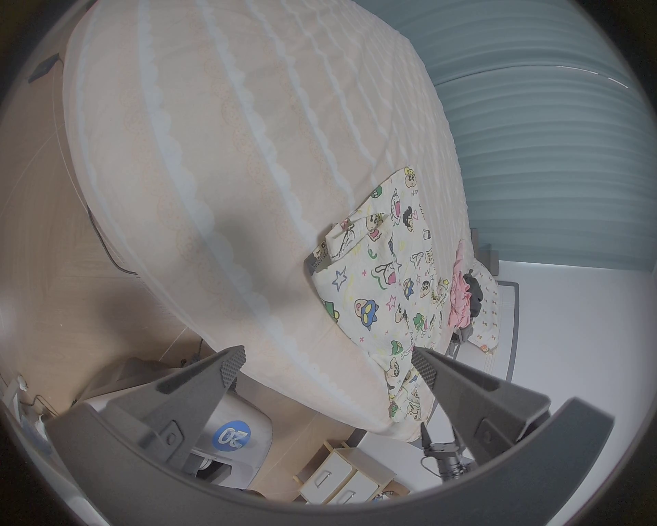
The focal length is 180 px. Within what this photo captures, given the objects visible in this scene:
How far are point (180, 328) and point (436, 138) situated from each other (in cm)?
109.7

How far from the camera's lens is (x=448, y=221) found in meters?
0.607

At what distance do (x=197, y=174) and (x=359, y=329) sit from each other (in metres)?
0.230

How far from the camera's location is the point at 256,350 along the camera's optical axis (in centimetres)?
15.5

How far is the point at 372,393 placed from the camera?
290 millimetres

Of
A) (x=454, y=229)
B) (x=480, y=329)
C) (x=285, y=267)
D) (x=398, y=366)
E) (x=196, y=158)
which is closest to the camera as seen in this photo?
(x=196, y=158)

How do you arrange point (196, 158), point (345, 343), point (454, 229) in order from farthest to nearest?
point (454, 229) > point (345, 343) > point (196, 158)

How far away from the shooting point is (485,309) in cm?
100.2

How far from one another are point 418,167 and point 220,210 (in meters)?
0.448

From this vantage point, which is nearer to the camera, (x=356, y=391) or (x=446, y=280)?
(x=356, y=391)

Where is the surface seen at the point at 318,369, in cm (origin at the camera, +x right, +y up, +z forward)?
(-1.2, -13.2, 20.1)

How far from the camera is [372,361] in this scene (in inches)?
10.63

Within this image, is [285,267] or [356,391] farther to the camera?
[356,391]

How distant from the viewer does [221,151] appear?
11.4cm

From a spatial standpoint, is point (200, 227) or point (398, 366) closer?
point (200, 227)

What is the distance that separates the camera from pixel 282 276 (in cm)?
16.0

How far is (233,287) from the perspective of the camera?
0.133m

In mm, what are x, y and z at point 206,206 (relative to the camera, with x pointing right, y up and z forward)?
(-91, 42, 113)

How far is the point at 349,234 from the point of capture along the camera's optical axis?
0.576 ft

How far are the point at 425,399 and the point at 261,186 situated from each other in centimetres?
100.7

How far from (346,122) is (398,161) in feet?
0.476

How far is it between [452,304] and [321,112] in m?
0.864

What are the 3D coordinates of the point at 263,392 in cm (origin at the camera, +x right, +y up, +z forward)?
(-27.1, -54.5, 61.9)
